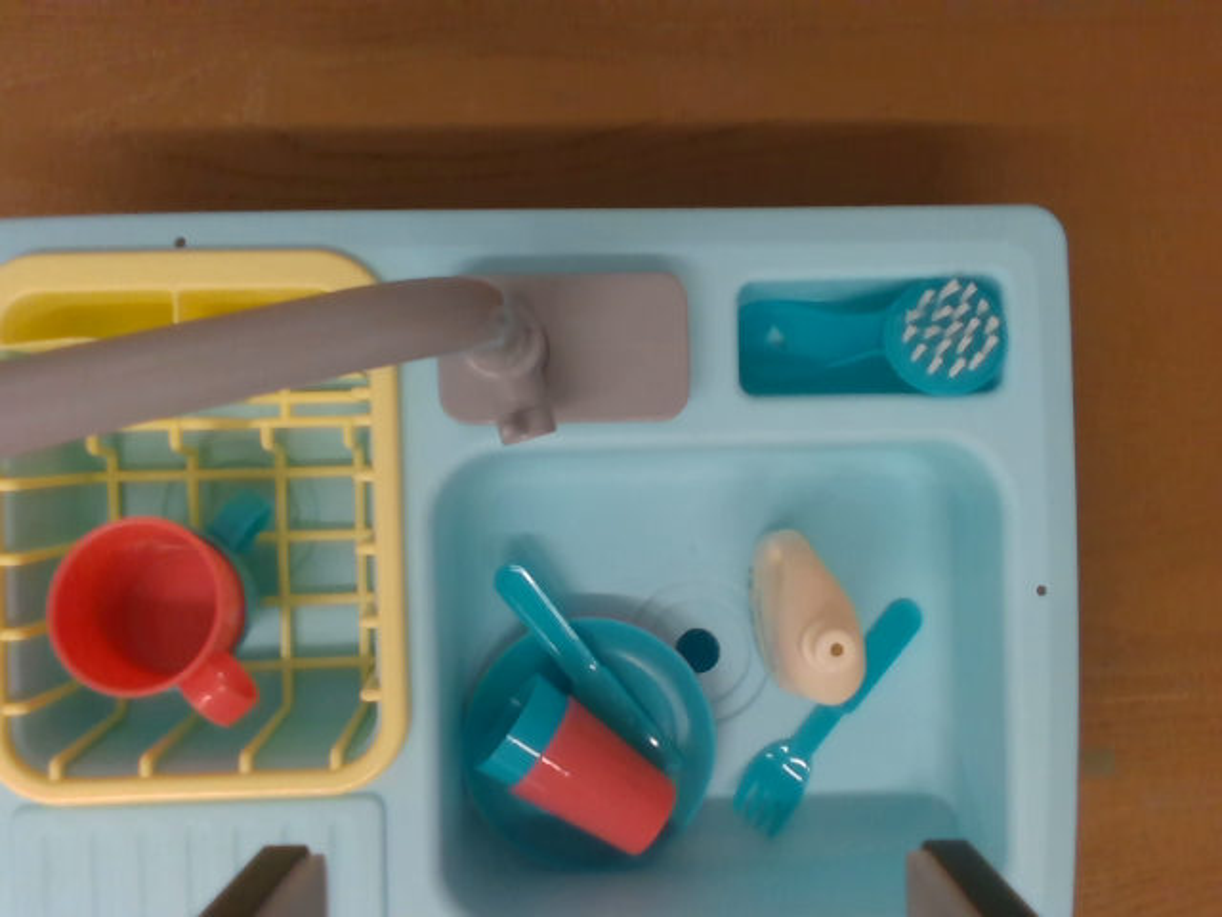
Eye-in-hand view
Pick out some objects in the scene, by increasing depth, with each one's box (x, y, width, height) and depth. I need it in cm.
1. gray faucet: [0, 273, 687, 185], 33.6 cm
2. beige bottle: [750, 529, 115, 176], 37.6 cm
3. blue brush: [741, 279, 267, 116], 39.8 cm
4. red cup: [479, 674, 197, 182], 41.8 cm
5. red cup: [48, 518, 210, 208], 42.3 cm
6. light blue toy sink: [0, 208, 1077, 709], 44.3 cm
7. blue plate: [462, 619, 254, 250], 45.3 cm
8. yellow dish rack: [0, 250, 409, 554], 45.7 cm
9. blue fork: [733, 600, 189, 237], 46.0 cm

